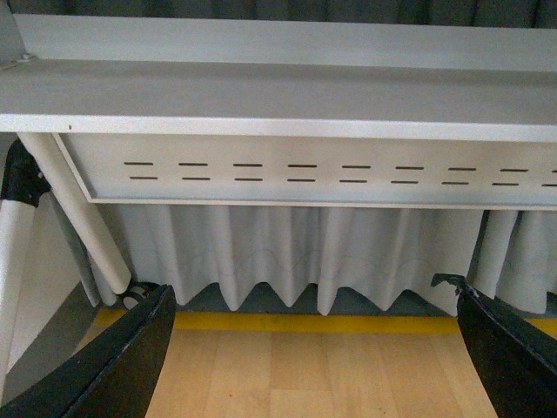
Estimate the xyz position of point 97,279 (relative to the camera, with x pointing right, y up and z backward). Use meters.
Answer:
(-0.402, -0.145, -0.770)

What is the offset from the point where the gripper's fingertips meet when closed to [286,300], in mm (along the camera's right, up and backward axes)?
(11, -183, -717)

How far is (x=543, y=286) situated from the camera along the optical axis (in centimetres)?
73.7

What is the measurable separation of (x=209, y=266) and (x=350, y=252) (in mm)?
327

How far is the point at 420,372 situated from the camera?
0.71 metres

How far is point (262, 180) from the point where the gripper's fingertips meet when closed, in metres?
0.47

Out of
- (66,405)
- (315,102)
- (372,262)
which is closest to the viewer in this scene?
(66,405)

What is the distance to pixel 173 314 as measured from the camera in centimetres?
10.0

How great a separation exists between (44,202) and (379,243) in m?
0.66

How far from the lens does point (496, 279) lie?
72.6 centimetres

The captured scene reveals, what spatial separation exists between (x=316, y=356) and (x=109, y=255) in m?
0.47

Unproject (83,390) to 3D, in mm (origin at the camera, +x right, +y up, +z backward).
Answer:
(-35, -32, -62)

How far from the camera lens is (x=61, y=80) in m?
0.49

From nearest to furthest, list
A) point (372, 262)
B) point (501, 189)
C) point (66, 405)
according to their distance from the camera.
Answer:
point (66, 405) < point (501, 189) < point (372, 262)

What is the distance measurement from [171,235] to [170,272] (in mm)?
83

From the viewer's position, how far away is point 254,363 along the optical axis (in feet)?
2.37

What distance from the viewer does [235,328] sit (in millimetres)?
801

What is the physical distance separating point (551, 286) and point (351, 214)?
1.654ft

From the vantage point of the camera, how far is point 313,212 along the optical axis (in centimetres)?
73.3

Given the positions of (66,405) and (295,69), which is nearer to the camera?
(66,405)

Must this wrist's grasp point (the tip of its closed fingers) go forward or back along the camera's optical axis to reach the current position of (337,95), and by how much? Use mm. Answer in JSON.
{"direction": "forward", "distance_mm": 368}

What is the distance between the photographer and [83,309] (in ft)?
2.50

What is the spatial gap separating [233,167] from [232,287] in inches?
13.04

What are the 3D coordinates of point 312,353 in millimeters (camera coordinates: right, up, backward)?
(73, -304, -753)

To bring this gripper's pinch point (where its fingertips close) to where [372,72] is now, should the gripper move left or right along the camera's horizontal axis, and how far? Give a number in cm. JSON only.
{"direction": "right", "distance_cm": 14.1}

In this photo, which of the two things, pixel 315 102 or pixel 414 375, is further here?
pixel 414 375

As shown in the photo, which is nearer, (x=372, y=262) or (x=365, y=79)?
(x=365, y=79)
